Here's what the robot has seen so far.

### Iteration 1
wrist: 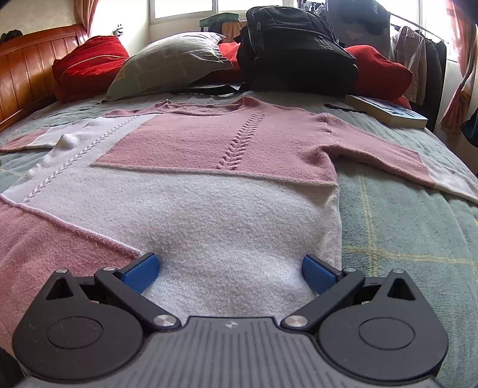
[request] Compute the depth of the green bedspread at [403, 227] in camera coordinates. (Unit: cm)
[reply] 16.3 cm
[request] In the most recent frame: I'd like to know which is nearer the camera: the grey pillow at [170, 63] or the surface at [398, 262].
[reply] the surface at [398, 262]

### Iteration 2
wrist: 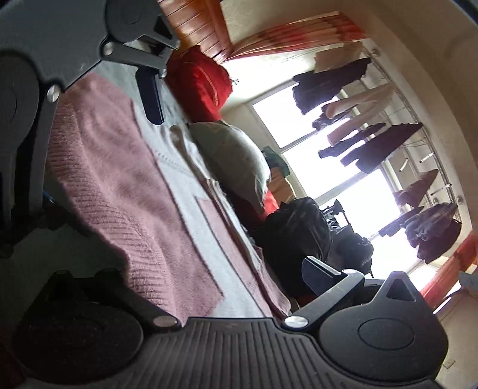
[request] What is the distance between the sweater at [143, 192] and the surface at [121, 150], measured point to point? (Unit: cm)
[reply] 4.7 cm
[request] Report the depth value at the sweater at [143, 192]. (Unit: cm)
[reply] 20.0 cm
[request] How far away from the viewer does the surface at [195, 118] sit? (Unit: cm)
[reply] 98.5 cm
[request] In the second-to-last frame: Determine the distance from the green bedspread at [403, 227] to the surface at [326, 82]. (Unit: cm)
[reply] 52.1 cm
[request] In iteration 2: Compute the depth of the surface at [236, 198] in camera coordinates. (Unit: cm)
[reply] 87.6 cm
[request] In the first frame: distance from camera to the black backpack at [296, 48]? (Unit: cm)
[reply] 44.0 cm
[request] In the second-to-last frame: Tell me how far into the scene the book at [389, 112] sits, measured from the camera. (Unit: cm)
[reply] 43.9 cm
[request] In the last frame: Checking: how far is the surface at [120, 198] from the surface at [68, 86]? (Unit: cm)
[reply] 10.9 cm
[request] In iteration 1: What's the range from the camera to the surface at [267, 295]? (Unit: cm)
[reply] 12.0 cm
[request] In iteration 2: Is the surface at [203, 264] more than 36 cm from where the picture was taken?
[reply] nope
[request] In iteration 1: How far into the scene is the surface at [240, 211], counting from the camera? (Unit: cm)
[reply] 17.1 cm
